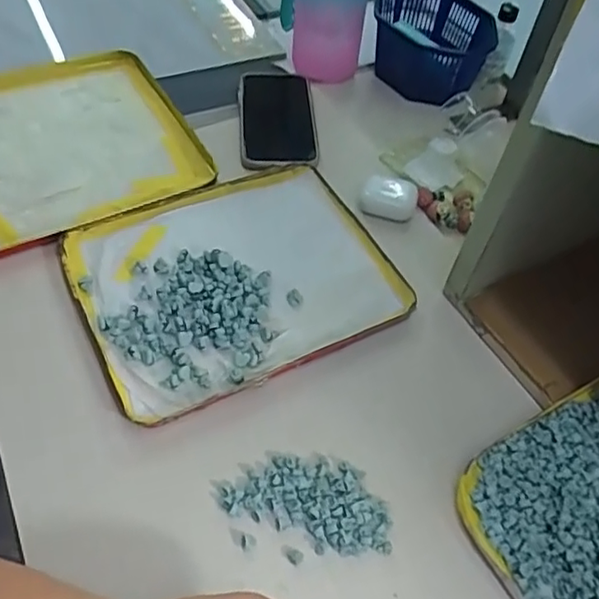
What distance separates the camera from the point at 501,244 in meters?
0.45

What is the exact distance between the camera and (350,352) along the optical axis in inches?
18.46

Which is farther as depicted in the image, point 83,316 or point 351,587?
point 83,316

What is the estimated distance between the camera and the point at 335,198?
0.57m

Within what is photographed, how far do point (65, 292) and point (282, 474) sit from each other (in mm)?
235

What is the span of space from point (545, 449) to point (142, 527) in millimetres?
273

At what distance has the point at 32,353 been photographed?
1.512ft

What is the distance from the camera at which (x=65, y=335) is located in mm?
469

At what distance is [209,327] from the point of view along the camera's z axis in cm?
46.6

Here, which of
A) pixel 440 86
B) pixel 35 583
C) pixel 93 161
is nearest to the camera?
pixel 35 583

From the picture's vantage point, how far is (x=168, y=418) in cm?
41.7

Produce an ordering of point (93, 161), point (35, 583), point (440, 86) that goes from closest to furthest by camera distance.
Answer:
point (35, 583)
point (93, 161)
point (440, 86)

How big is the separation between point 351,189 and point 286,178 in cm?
9.0

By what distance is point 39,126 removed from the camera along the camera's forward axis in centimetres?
63.4

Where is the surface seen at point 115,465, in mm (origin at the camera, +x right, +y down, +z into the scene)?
(-122, 110, 397)

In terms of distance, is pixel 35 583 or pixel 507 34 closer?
pixel 35 583

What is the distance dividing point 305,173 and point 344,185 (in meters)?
0.07

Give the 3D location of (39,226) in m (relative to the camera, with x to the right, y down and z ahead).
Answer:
(-0.237, -0.067, 0.548)

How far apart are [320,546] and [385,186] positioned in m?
0.33

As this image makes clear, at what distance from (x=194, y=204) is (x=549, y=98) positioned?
34.1 centimetres

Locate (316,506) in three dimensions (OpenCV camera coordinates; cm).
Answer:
(1.1, 13.4, 38.8)

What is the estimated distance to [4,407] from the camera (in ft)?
1.42
